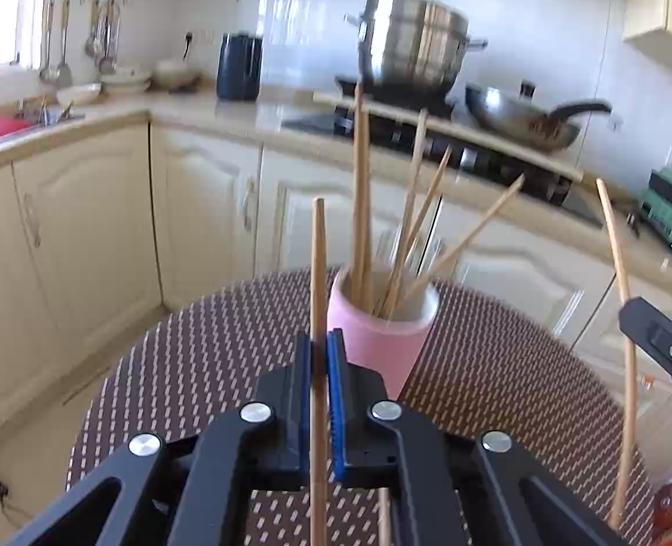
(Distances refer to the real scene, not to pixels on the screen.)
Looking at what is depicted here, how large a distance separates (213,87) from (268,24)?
0.357m

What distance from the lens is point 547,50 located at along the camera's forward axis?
803 millimetres

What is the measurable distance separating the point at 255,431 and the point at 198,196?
36.45 inches

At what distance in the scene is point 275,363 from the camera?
1.072ft

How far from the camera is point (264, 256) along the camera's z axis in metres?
0.893

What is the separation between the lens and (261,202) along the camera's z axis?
0.818 metres

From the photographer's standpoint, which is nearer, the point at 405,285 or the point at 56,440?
the point at 405,285

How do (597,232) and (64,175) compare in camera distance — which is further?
(64,175)

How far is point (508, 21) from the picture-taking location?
0.811 metres

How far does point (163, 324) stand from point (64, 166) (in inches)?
24.84

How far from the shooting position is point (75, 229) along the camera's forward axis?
742mm

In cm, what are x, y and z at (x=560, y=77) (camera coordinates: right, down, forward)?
(71.6, -59.1, 83.0)

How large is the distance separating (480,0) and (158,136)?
1.069 meters

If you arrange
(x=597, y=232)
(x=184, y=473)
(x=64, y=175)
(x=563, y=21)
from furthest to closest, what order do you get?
1. (x=563, y=21)
2. (x=64, y=175)
3. (x=597, y=232)
4. (x=184, y=473)

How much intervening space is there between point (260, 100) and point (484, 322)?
1001mm

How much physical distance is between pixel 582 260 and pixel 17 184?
1186mm

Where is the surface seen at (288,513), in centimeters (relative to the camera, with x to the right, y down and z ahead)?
(-3.0, 17.1, 21.0)

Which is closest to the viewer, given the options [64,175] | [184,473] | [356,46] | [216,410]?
[184,473]

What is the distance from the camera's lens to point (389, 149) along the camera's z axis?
2.336ft

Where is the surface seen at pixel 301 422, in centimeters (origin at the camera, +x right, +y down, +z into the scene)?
(-0.8, 3.6, 8.0)

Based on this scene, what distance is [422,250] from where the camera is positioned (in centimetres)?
70.6

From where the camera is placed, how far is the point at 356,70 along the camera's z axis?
1.107 meters

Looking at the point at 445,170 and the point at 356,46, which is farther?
the point at 356,46
